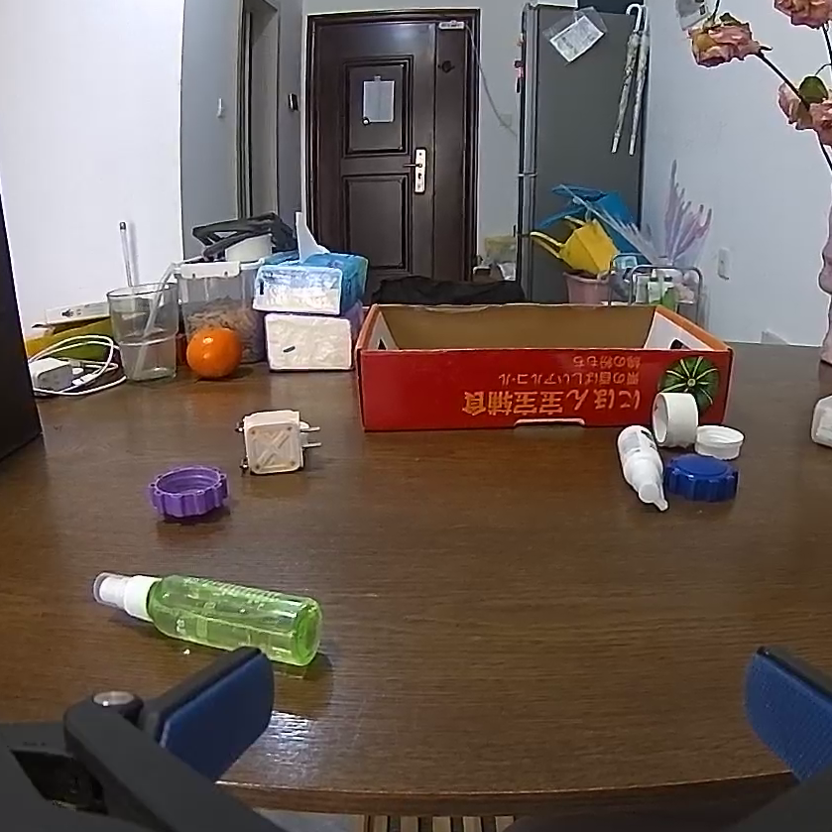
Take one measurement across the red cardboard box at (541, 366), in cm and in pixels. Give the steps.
Real size ≈ 33.5 cm
Edge pixels: (353, 368), (733, 365)
Apparent size = √((733 - 353)² + (368 - 365)²) = 380 px
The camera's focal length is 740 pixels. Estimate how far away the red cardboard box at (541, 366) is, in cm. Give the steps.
Depth = focal length · real size / apparent size = 740 · 33.5 / 380 = 65.2 cm
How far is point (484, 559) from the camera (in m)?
0.438
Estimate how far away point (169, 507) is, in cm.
46.1
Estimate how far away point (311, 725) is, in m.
0.301
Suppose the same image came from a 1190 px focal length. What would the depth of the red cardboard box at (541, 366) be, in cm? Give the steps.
Depth = focal length · real size / apparent size = 1190 · 33.5 / 380 = 104.9 cm
